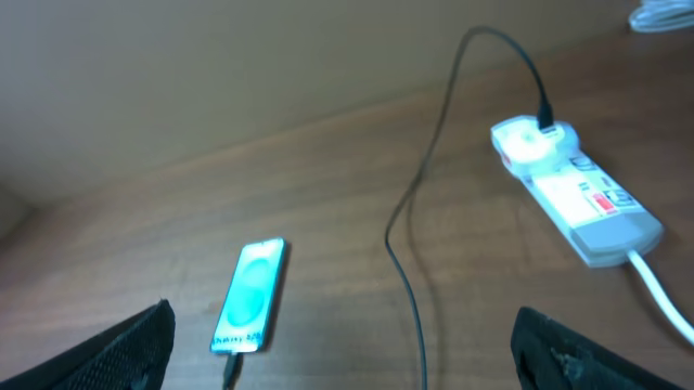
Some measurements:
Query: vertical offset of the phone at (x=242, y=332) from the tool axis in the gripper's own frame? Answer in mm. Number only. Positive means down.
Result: 225
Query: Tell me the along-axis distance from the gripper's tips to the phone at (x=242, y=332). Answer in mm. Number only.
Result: 213
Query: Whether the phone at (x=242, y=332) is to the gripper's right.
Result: no
